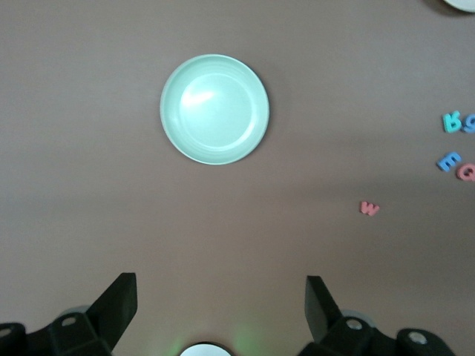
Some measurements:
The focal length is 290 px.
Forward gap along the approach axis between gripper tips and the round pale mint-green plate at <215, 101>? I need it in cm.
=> About 40.1 cm.
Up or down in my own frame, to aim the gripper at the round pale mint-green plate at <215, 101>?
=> Up.
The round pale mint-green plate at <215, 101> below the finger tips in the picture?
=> No.
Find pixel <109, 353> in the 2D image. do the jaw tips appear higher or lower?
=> Higher.
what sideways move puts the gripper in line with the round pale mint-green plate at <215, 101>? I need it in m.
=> 0.037 m to the left.
